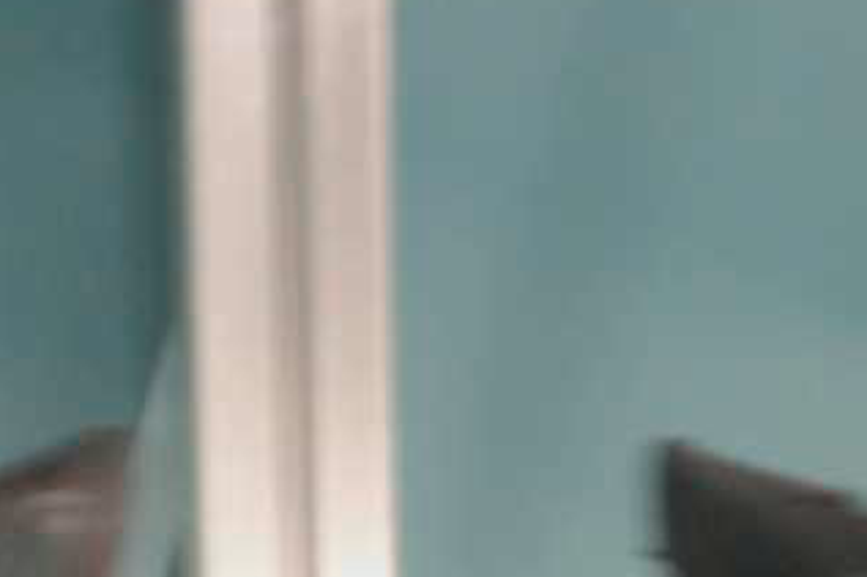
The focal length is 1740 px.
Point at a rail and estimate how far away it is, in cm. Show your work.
Position in the image: (294, 430)
Opposite edges: (192, 366), (392, 365)
Size in the image = √((392 − 192)² + (366 − 365)²) = 200 px
True size ≈ 3.6 cm
Distance from the camera = focal length × true size / size in the image = 1740 × 3.6 / 200 = 31.3 cm
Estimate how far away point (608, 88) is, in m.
0.328
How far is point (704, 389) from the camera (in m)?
0.337
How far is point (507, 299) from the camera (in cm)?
32.9
